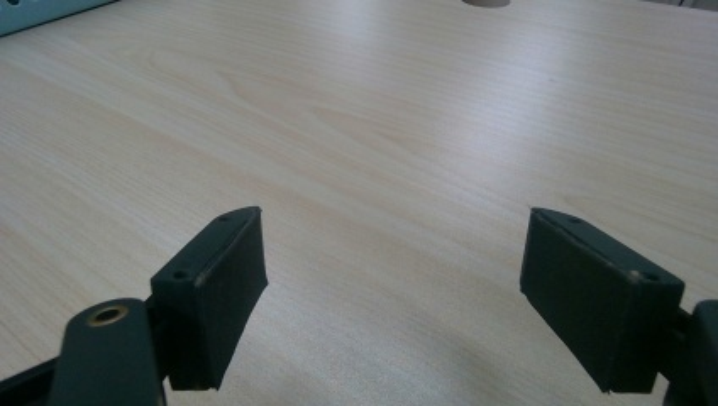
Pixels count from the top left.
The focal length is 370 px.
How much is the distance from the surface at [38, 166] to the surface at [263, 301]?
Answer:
5.9 in
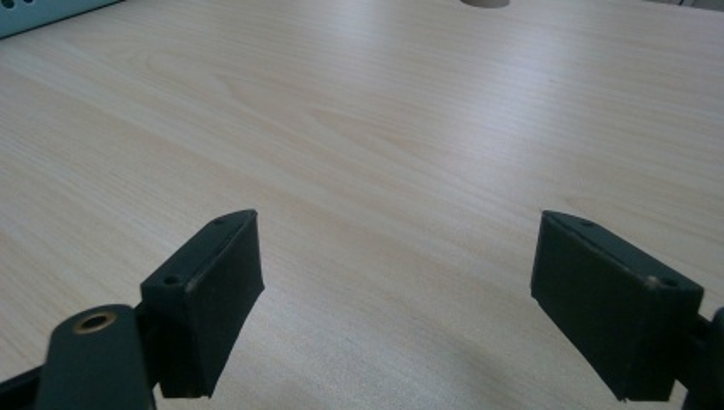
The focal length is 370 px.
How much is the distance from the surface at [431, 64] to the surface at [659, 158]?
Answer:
6.0 in
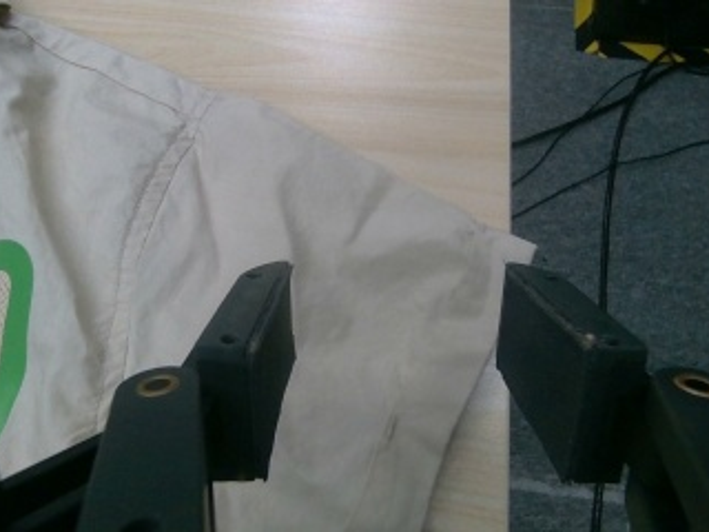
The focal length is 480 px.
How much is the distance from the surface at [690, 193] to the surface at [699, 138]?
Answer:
5.4 in
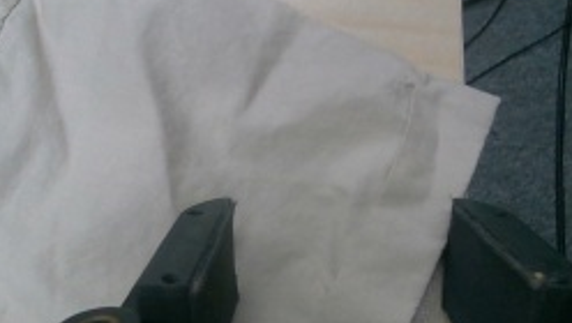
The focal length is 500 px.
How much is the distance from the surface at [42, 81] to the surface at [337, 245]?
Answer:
2.9 in
